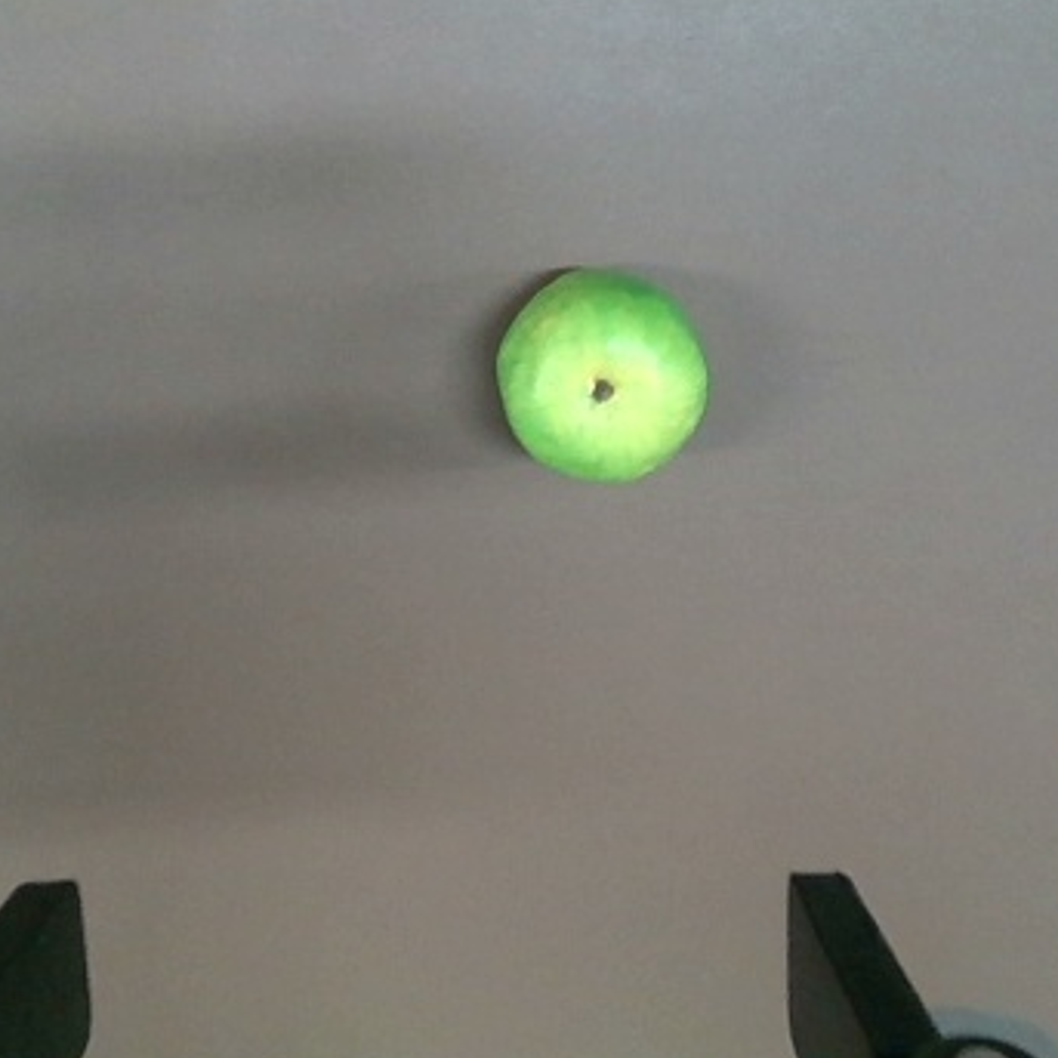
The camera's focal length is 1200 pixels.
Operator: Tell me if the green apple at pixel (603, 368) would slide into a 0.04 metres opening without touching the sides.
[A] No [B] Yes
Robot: A
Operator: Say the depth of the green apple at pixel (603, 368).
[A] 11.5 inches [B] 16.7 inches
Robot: B
